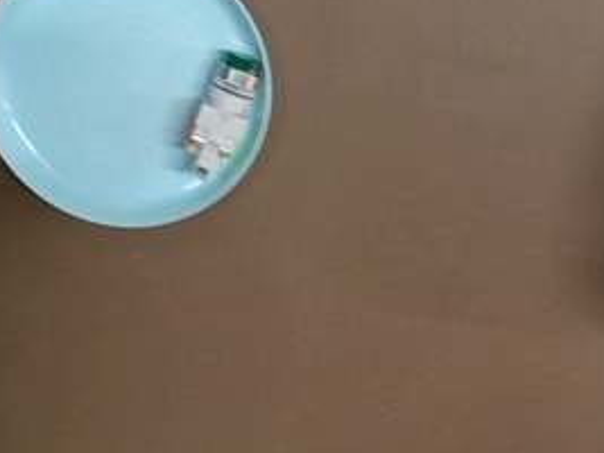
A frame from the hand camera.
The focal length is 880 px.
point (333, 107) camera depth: 22.8 inches
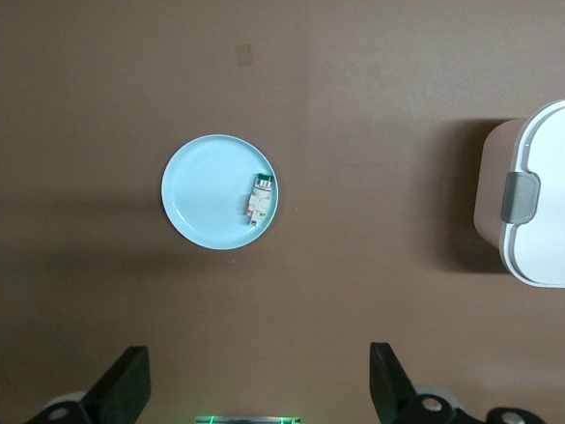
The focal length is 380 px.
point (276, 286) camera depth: 25.4 inches
